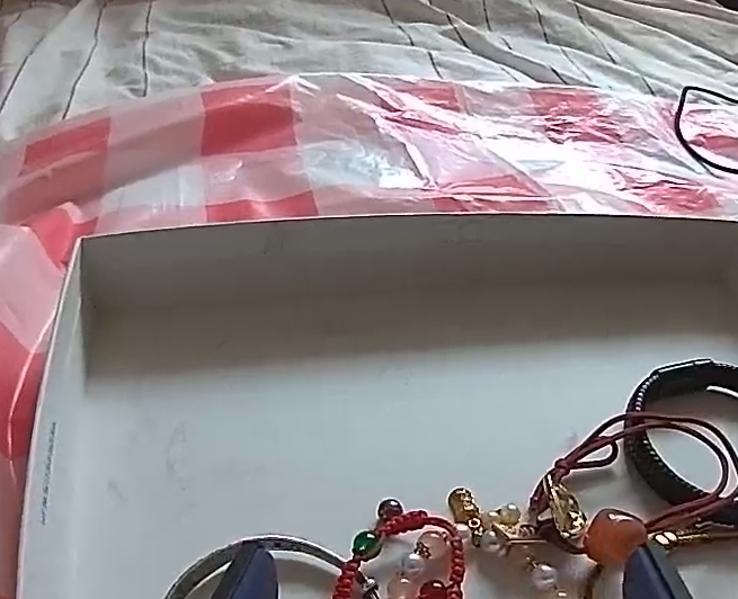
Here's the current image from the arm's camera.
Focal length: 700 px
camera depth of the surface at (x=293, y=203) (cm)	35
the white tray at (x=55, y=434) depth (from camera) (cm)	19
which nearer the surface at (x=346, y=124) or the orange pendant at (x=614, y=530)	orange pendant at (x=614, y=530)
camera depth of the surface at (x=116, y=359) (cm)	24
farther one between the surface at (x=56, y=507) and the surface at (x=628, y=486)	surface at (x=628, y=486)
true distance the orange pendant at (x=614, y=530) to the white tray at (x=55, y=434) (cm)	17
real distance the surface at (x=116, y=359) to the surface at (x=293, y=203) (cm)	14
